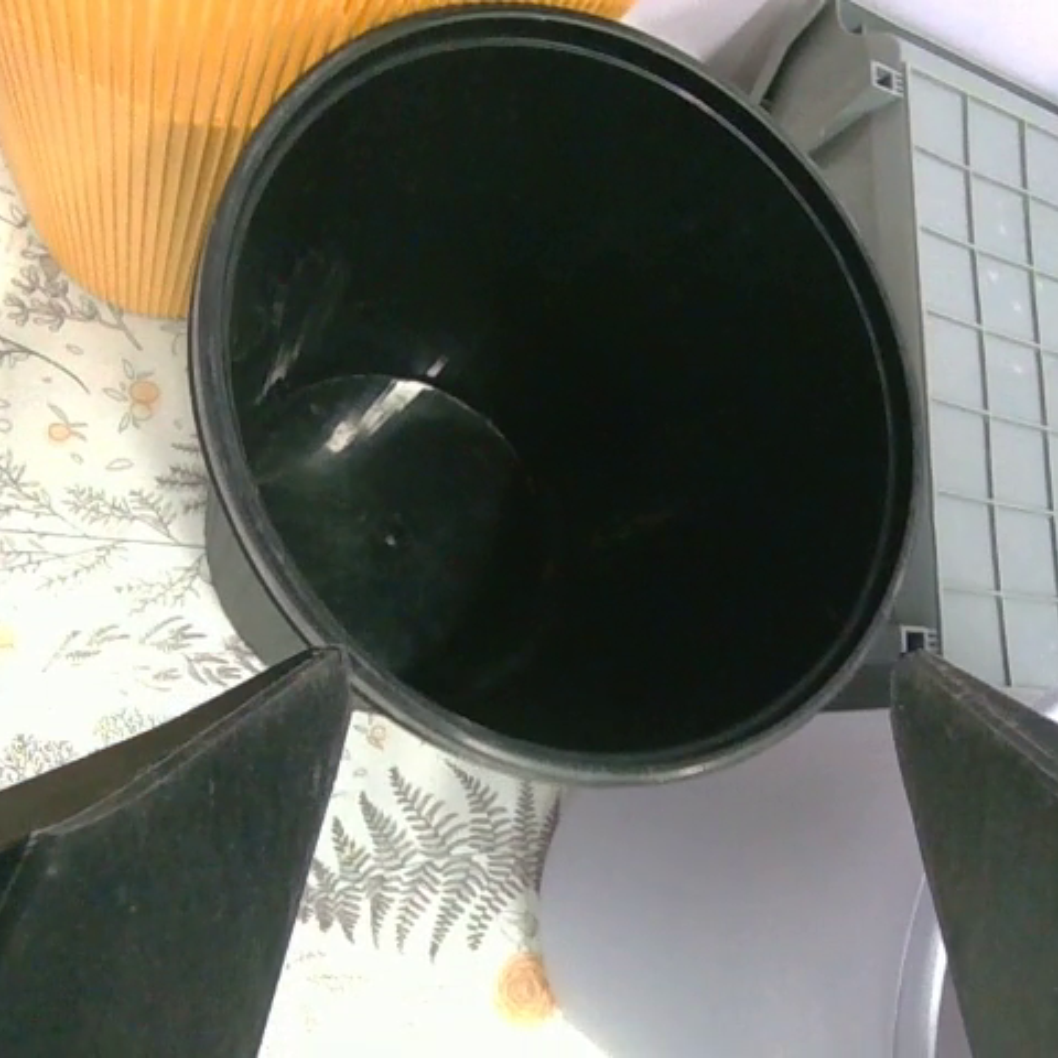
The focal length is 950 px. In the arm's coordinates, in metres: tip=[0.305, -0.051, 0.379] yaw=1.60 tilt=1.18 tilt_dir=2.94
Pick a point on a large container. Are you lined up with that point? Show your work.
Large container: pixel (133, 87)
Going straight down, the gripper lands at: (423, 701)
Error right in the image ~ -0.087 m
Error up in the image ~ 0.187 m
Image right, in the arm's axes = (cos(yaw), sin(yaw)) = (cos(1.60), sin(1.60)) = (-0.029, 1.000)
Image up, in the arm's axes = (-sin(yaw), cos(yaw)) = (-1.000, -0.029)
Move = error right * image right + error up * image up = -0.087 * (-0.029, 1.000) + 0.187 * (-1.000, -0.029) = (-0.184, -0.092) m
Target = tip + move = (0.305, -0.051) + (-0.184, -0.092) = (0.121, -0.143) m
Distance to move = sqrt((-0.184)**2 + (-0.092)**2) = 0.206 m
Lined up (within 0.02 m)? 0.206 >= 0.02, so no
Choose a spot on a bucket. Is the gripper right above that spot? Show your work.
Bucket: pixel (556, 413)
Going straight down, the gripper lands at: (423, 701)
Error right in the image ~ 0.122 m
Error up in the image ~ 0.169 m
Image right, in the arm's axes = (cos(yaw), sin(yaw)) = (cos(1.60), sin(1.60)) = (-0.029, 1.000)
Image up, in the arm's axes = (-sin(yaw), cos(yaw)) = (-1.000, -0.029)
Move = error right * image right + error up * image up = 0.122 * (-0.029, 1.000) + 0.169 * (-1.000, -0.029) = (-0.173, 0.117) m
Target = tip + move = (0.305, -0.051) + (-0.173, 0.117) = (0.132, 0.066) m
Distance to move = sqrt((-0.173)**2 + 0.117**2) = 0.209 m
Lined up (within 0.02 m)? 0.209 >= 0.02, so no
